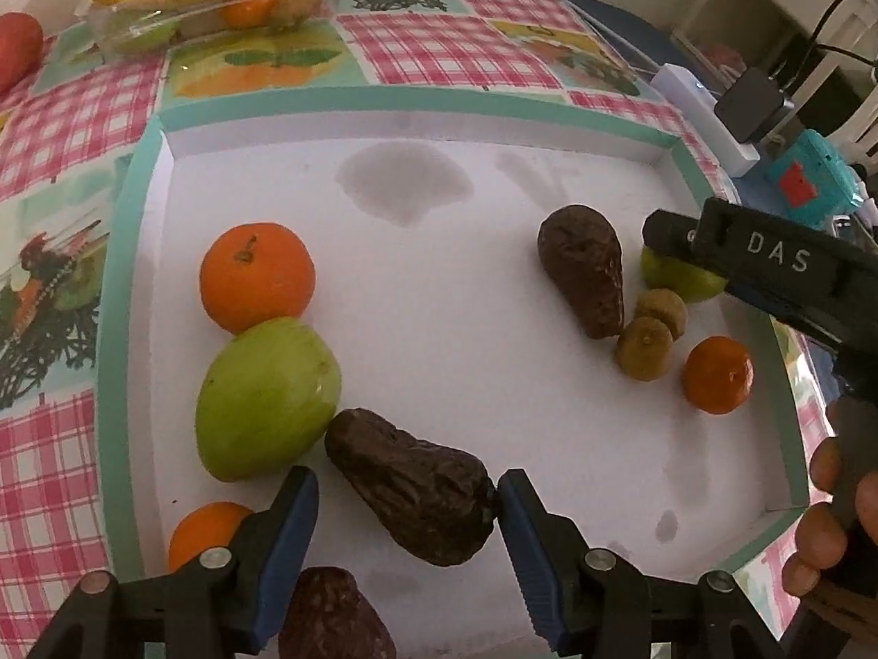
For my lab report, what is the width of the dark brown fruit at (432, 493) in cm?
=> 2.6 cm
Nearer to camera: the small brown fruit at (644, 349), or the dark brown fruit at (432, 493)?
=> the dark brown fruit
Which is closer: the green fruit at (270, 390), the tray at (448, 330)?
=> the green fruit
